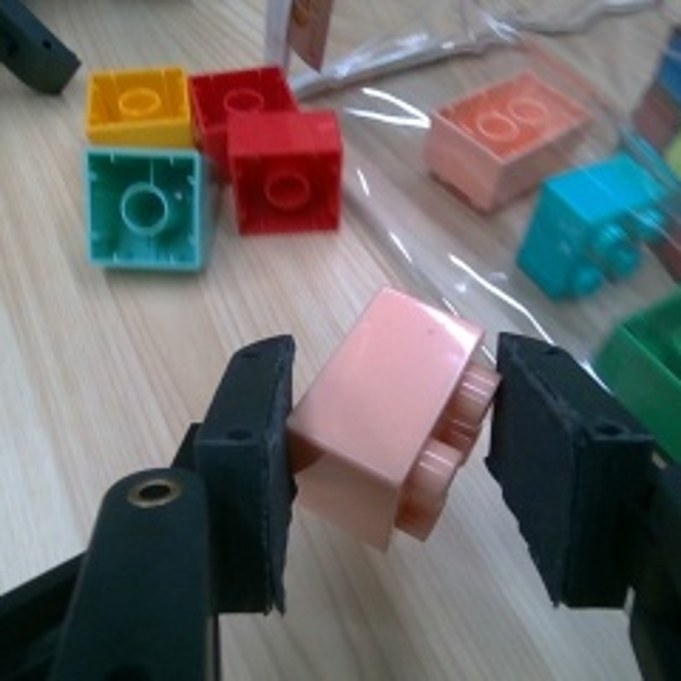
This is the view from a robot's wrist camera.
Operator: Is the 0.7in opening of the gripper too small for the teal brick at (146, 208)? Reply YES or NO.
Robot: YES.
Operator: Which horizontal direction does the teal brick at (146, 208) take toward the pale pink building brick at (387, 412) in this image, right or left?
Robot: right
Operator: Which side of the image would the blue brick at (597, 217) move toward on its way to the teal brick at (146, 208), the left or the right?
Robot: left
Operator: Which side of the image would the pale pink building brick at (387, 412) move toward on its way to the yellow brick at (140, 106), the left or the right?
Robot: left
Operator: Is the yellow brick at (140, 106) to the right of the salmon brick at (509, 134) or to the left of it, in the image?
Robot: left
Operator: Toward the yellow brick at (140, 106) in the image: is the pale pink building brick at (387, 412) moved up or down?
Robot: up
